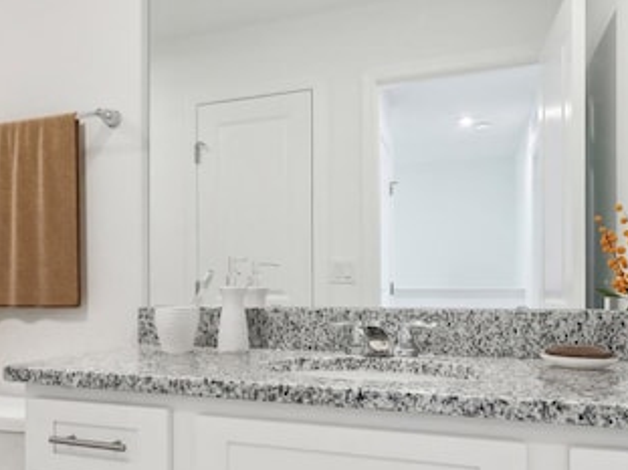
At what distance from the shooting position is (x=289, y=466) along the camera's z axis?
1035mm

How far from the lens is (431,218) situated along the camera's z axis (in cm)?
162

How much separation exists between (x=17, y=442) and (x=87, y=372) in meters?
0.61

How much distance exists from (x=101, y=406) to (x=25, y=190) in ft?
3.14

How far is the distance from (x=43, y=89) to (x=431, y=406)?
1570mm

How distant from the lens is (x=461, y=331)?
5.11 feet

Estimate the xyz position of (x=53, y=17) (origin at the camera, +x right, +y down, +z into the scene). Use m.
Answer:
(-0.80, -0.66, 1.97)

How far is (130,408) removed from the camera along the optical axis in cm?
113

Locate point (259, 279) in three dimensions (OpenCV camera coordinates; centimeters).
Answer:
(-15, 12, 173)

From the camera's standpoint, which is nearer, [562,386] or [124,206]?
[562,386]

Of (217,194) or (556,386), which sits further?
(217,194)

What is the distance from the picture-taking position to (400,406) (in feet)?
3.22

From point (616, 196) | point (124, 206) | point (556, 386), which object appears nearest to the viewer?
point (556, 386)

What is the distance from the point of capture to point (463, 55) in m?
1.64

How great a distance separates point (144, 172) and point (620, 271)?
119 centimetres

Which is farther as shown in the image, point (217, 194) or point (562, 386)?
point (217, 194)

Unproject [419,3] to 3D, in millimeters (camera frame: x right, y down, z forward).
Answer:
(234, -544, 1685)

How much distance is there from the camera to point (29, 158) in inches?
73.2

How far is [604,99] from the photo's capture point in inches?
61.1

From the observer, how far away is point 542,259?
1.56m

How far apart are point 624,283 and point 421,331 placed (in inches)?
16.2

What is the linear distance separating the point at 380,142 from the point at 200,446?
901 millimetres

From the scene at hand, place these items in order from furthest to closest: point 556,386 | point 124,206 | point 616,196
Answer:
point 124,206, point 616,196, point 556,386
